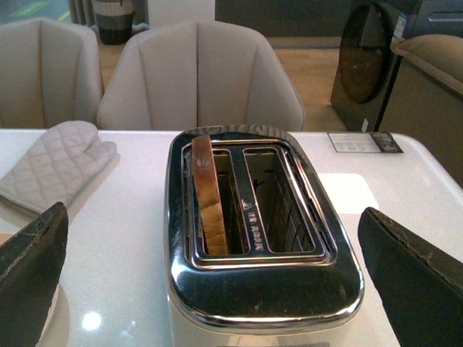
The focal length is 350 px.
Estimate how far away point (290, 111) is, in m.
0.831
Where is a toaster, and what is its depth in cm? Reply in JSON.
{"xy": [263, 277], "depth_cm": 26.0}
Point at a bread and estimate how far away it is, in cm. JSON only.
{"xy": [208, 191], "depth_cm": 29.5}
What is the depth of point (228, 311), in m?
0.241
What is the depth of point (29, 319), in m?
0.080
